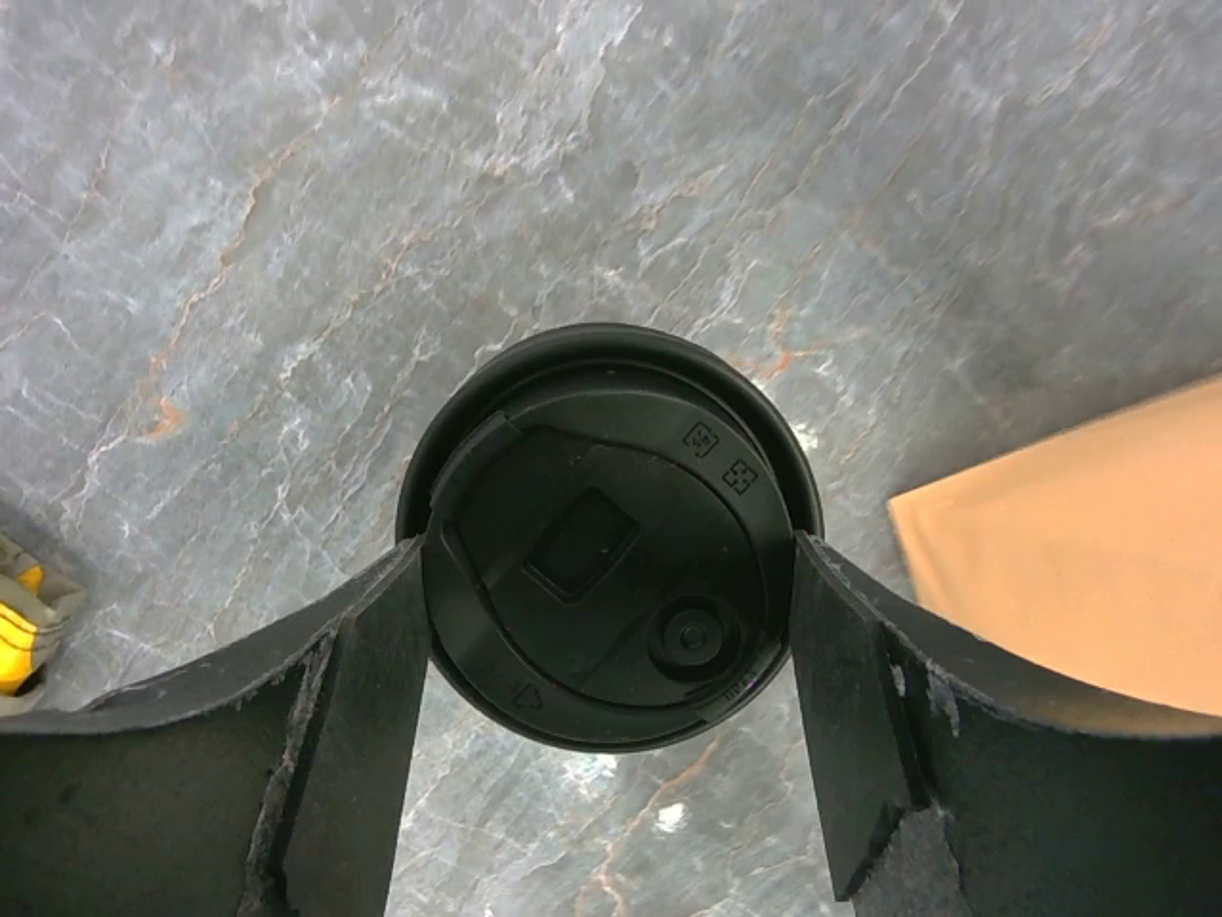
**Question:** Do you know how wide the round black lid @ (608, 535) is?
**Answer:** roughly 77 mm

